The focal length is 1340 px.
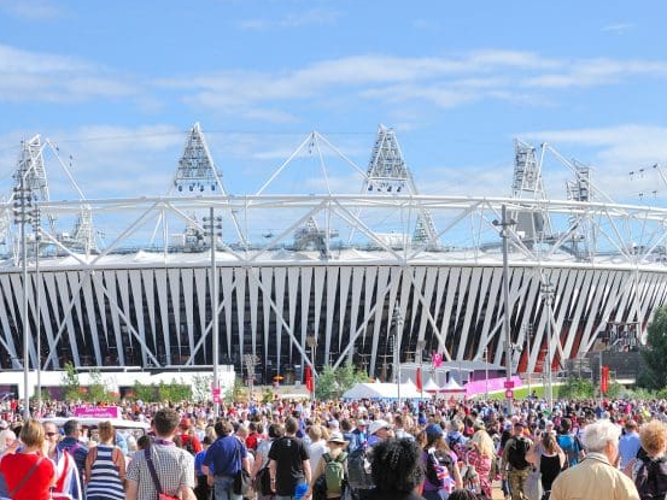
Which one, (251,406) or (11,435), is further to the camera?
(251,406)

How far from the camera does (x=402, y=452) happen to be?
23.7 feet

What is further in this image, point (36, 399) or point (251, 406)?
point (36, 399)

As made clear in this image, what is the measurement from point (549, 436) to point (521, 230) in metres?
66.5

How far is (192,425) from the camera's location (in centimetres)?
2452

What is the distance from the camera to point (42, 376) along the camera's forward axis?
72.5 m

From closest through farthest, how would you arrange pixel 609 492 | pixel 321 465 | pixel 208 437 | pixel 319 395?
1. pixel 609 492
2. pixel 321 465
3. pixel 208 437
4. pixel 319 395

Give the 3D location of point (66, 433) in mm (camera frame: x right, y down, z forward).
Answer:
(-2851, 1961, 14175)

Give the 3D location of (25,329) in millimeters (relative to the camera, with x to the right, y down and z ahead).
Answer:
(-10491, 2710, 45249)

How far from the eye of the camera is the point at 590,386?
5969 centimetres

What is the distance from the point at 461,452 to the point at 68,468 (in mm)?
7638

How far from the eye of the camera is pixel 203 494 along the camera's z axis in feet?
57.5

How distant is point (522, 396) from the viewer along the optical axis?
6764 centimetres

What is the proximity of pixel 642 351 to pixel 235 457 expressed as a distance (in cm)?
6075

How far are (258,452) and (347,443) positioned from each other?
4.89 feet

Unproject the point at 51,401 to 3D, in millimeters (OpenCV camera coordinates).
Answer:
(-12247, 6593, 57515)

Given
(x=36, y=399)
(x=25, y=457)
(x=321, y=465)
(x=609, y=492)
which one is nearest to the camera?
(x=609, y=492)

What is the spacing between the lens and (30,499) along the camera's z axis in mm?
9913

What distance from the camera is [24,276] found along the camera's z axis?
45476 millimetres

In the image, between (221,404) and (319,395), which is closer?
(221,404)

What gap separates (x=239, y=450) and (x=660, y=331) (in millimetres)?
57146

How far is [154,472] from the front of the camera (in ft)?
28.7

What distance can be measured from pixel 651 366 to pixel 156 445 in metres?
64.4
